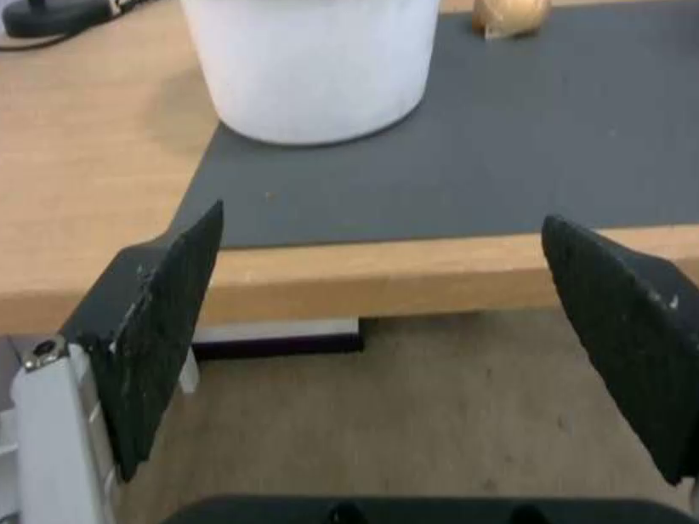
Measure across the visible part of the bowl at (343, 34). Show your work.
Real size ~ 18.6 cm
Edges: (193, 43), (436, 29)
Apparent size = sqrt((436 - 193)**2 + (43 - 29)**2) = 243 px
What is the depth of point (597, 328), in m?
0.104
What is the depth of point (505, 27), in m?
0.456
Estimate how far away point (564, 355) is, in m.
1.156
